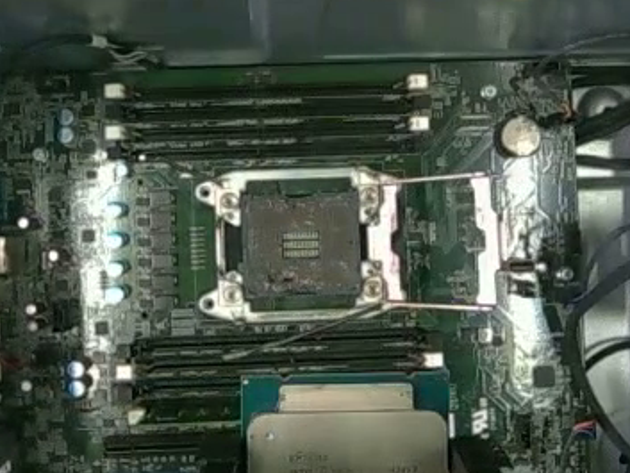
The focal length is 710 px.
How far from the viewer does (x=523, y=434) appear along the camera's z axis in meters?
0.366

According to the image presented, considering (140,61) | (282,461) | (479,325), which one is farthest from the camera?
(479,325)

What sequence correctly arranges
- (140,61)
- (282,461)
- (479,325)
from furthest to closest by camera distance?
(479,325) → (140,61) → (282,461)

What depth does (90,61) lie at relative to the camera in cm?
33.3

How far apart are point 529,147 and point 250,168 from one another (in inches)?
5.56

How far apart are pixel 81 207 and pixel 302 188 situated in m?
0.112

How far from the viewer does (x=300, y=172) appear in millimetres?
356

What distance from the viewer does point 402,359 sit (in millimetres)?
357

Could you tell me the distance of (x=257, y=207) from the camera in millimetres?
354

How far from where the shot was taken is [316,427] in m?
0.153

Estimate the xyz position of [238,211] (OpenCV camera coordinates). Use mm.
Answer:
(-38, -13, 354)

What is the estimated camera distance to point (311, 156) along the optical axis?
35.6cm

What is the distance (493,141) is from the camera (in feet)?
1.188

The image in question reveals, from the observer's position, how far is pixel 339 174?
1.171ft

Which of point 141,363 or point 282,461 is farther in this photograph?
point 141,363

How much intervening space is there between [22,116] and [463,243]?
0.763 feet

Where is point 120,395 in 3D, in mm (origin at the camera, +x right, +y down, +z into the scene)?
(-92, 75, 338)

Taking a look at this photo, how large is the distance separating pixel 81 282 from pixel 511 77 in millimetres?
243

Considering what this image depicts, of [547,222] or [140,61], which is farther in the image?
[547,222]

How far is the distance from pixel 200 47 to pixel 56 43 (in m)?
0.064

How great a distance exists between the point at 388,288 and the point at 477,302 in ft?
0.157

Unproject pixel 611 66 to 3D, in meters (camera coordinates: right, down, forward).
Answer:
(0.160, -0.092, 0.378)
